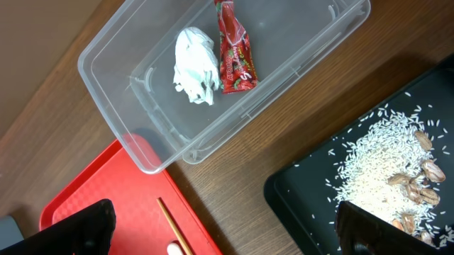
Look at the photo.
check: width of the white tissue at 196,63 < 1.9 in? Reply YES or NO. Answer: NO
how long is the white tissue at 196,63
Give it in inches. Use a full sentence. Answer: Tip to tip, the white tissue at 196,63 measures about 4.1 in.
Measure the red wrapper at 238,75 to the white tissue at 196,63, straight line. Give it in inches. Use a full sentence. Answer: The direct distance between the red wrapper at 238,75 and the white tissue at 196,63 works out to 2.4 in.
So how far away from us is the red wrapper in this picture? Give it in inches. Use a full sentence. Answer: Measured from the camera, the red wrapper is 12.2 in away.
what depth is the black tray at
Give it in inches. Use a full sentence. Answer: The black tray lies at roughly 12.0 in from the camera.
